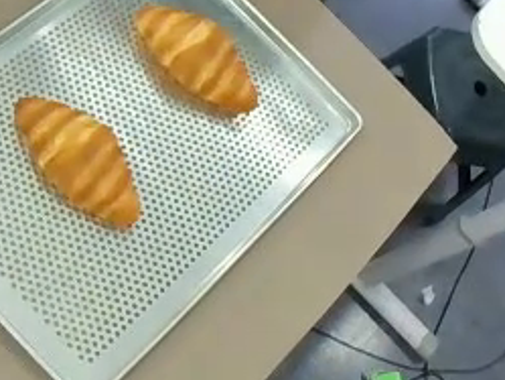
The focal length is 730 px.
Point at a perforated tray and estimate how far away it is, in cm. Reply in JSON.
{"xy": [86, 293], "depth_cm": 62.6}
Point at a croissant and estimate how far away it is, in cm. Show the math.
Location: (78, 155)
Opposite edges: (22, 99), (138, 216)
Span in pixels = √((138 - 22)² + (216 - 99)²) = 165 px
Real span ≈ 14.5 cm
Distance = focal length · real span / span in pixels = 730 · 14.5 / 165 = 64.2 cm
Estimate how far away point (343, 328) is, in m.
1.64
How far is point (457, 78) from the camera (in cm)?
141.2
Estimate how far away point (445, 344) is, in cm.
168.8
